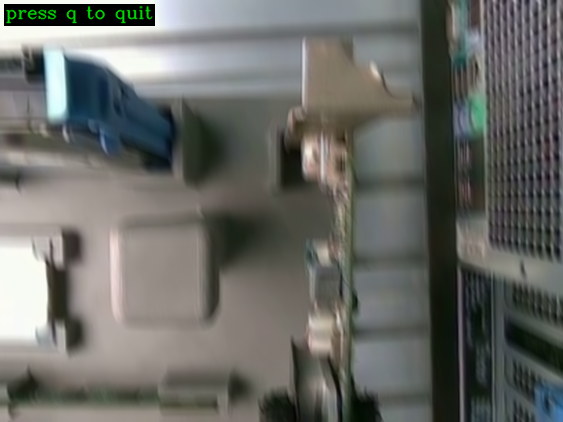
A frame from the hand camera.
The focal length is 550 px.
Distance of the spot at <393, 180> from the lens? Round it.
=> 29 cm
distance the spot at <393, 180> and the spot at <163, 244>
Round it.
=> 17 cm
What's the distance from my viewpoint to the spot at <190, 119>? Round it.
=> 27 cm
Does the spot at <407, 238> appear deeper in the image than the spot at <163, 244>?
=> yep
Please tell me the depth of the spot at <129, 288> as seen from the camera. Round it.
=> 15 cm
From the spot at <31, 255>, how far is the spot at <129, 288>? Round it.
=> 15 cm
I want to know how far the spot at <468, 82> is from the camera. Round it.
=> 26 cm
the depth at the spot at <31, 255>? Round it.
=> 27 cm
